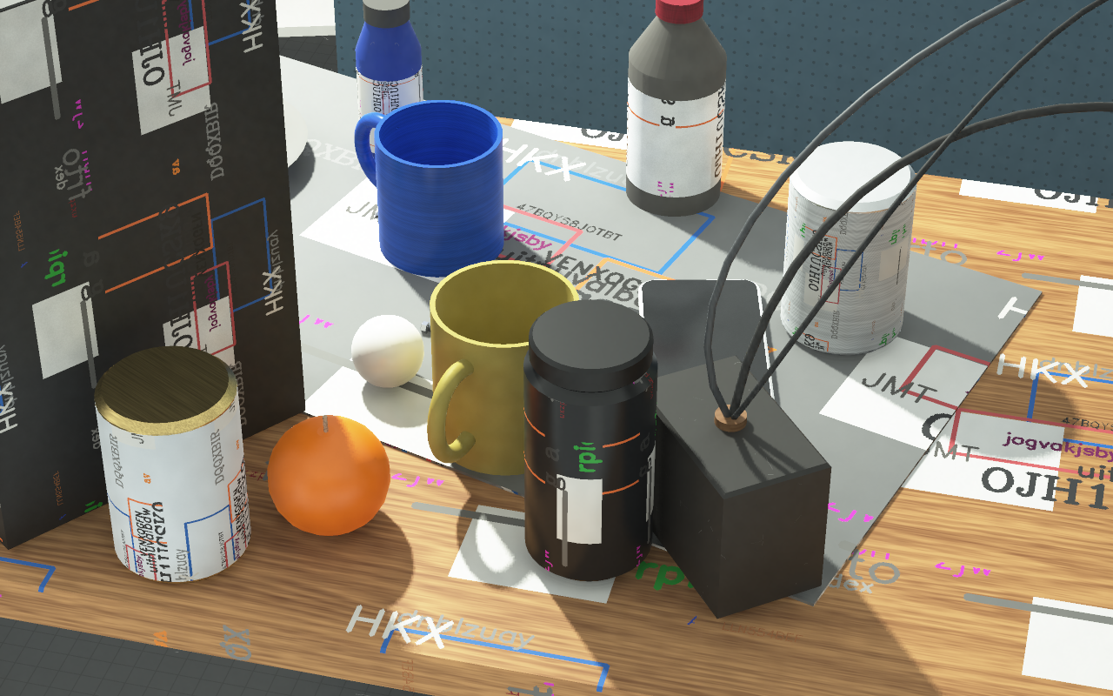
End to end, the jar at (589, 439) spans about 0.15 metres.
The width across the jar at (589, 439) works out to 0.07 metres.
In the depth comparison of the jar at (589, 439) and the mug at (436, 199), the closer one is the jar.
